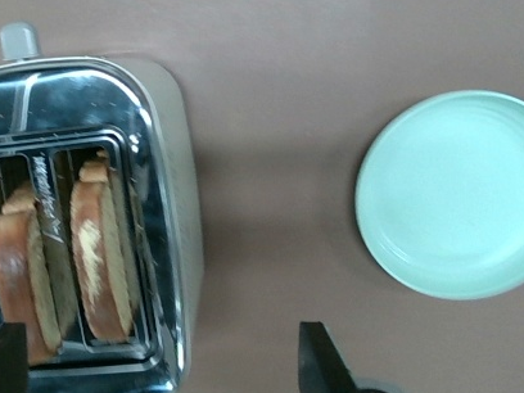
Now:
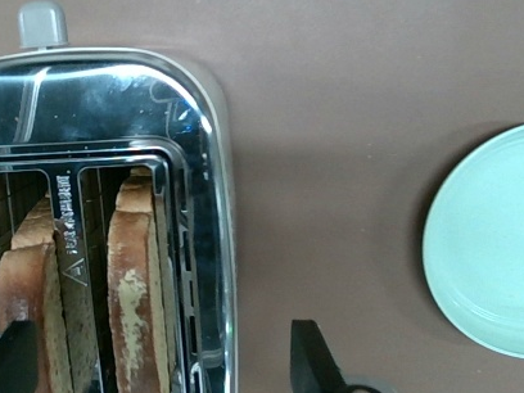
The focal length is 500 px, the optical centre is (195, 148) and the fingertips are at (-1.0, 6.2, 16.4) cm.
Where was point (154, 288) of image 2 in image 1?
[109, 236]
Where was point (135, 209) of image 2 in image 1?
[94, 179]
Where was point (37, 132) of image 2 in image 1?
[17, 125]
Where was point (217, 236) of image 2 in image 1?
[159, 197]
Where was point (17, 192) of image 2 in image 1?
[7, 174]
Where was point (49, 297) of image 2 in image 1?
[32, 248]
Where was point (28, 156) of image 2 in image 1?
[12, 143]
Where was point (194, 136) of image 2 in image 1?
[135, 122]
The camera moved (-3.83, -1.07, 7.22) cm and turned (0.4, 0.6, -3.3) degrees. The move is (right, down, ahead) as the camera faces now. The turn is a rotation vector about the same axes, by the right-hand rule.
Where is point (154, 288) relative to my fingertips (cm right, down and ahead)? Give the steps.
In image 1: (109, 236)
Lens distortion: small
With the camera's turn undone = (109, 236) rotated by (-0.4, -0.6, 3.3) degrees = (98, 235)
Shift in x = 98 - 154 = -56 px
Pixels from centre = 98 - 195 = -97 px
Depth = (focal length × move right - pixels from centre × move ahead) / shift = (500 × (-3.83) - (-97) × 7.22) / (-56) = (-1915 - (-700.34)) / (-56) = -1214.66 / (-56) = 21.7 cm
Right of the camera = (x - centre x) × depth / focal length = (154 - 195) × 21.7 / 500 = -1.8 cm
Down from the camera = (y - centre y) × depth / focal length = (288 - 148) × 21.7 / 500 = 6.1 cm
Offset = (right, down, depth) - fingertips = (-1.8, 6.1, 21.7) - (-1.0, 6.2, 16.4) = (-0.8, -0.1, 5.3) cm
Between the fingers? no
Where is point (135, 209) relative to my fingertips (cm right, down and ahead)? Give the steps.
In image 1: (94, 179)
Lens distortion: small
With the camera's turn undone = (94, 179) rotated by (-0.4, -0.6, 3.3) degrees = (87, 177)
Shift in x = 87 - 135 = -48 px
Pixels from centre = 87 - 195 = -108 px
Depth = (focal length × move right - pixels from centre × move ahead) / shift = (500 × (-3.83) - (-108) × 7.22) / (-48) = (-1915 - (-779.76)) / (-48) = -1135.24 / (-48) = 23.7 cm
Right of the camera = (x - centre x) × depth / focal length = (135 - 195) × 23.7 / 500 = -2.8 cm
Down from the camera = (y - centre y) × depth / focal length = (209 - 148) × 23.7 / 500 = 2.9 cm
Offset = (right, down, depth) - fingertips = (-2.8, 2.9, 23.7) - (-1.0, 6.2, 16.4) = (-1.8, -3.3, 7.3) cm
Between the fingers? no
